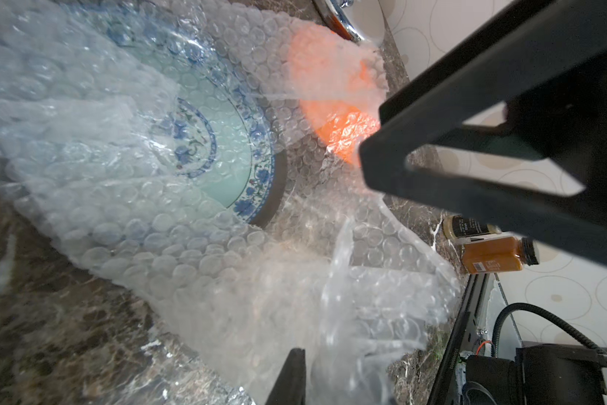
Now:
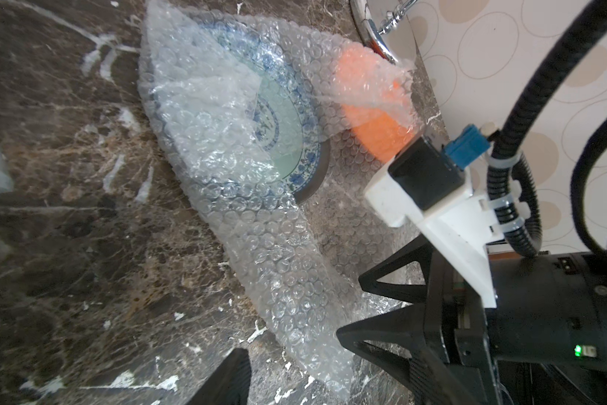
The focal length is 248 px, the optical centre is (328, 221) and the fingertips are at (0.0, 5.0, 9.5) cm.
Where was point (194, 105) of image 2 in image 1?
[60, 132]
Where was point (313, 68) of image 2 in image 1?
[257, 57]
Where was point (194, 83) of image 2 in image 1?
[58, 101]
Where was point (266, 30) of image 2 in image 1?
[185, 11]
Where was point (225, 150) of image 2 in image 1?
[122, 189]
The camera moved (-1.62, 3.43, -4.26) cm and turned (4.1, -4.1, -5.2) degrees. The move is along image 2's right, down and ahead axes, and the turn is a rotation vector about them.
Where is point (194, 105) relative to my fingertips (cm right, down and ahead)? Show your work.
Match in image 1: (60, 132)
Lens distortion: small
With the camera's turn undone = (60, 132) rotated by (-4.1, 4.1, 5.2) degrees = (109, 136)
Shift in x = 109 - 194 = -85 px
Pixels from centre = 109 - 328 = -219 px
Depth = (focal length · move right - pixels from centre · move ahead) / shift = (248 · (-1.62) - (-219) · (-4.26)) / (-85) = (-401.76 - 932.94) / (-85) = -1334.7 / (-85) = 15.7 cm
Right of the camera ≈ -8.4 cm
Down from the camera ≈ -6.9 cm
Offset = (right, down, depth) - fingertips = (-8.4, -6.9, 15.7) - (0.0, 5.0, 9.5) = (-8.4, -11.9, 6.2) cm
Between the fingers? no
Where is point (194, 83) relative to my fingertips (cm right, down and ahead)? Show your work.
Match in image 1: (58, 101)
Lens distortion: small
With the camera's turn undone = (58, 101) rotated by (-4.1, 4.1, 5.2) degrees = (111, 109)
Shift in x = 111 - 194 = -83 px
Pixels from centre = 111 - 328 = -217 px
Depth = (focal length · move right - pixels from centre · move ahead) / shift = (248 · (-1.62) - (-217) · (-4.26)) / (-83) = (-401.76 - 924.42) / (-83) = -1326.18 / (-83) = 16.0 cm
Right of the camera ≈ -8.7 cm
Down from the camera ≈ -8.3 cm
Offset = (right, down, depth) - fingertips = (-8.7, -8.3, 16.0) - (0.0, 5.0, 9.5) = (-8.7, -13.3, 6.5) cm
Between the fingers? no
